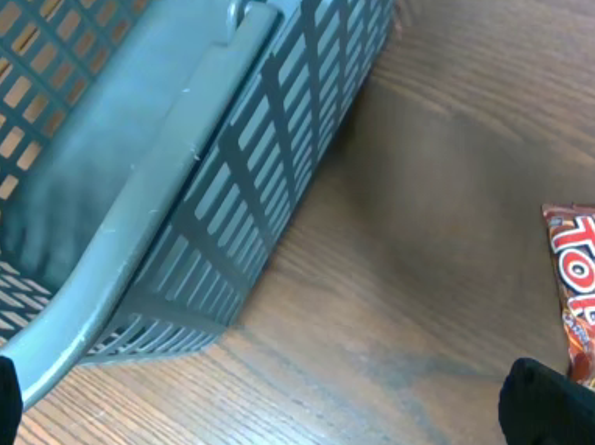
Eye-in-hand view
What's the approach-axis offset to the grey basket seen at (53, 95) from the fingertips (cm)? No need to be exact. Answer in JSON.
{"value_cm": 37}
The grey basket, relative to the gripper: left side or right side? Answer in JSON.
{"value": "left"}
